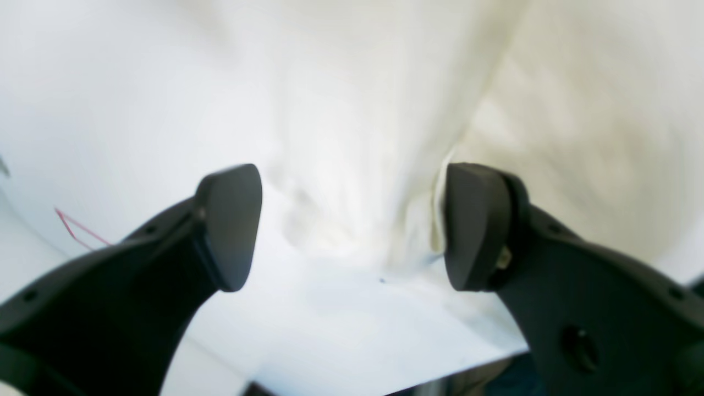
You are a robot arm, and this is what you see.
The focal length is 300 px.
depth from camera for the T-shirt at (384, 110)
Answer:
12.5 centimeters
I need the actual distance from the T-shirt at (384, 110) to the spot at (605, 88), not the on-screen one.
Answer:
7.4 centimeters
I need to know: is the spot at (473, 194) over 4 centimeters from the camera?
Answer:
Yes
camera-to-spot at (285, 166) minus camera-to-spot at (656, 69)?
Answer:
8.8 centimeters
